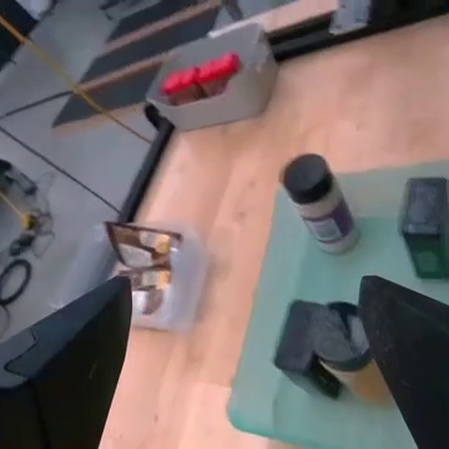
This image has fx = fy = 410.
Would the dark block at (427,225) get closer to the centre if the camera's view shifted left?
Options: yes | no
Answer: no
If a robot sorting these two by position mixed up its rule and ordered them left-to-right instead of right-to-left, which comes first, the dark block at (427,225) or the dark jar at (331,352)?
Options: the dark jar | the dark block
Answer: the dark jar
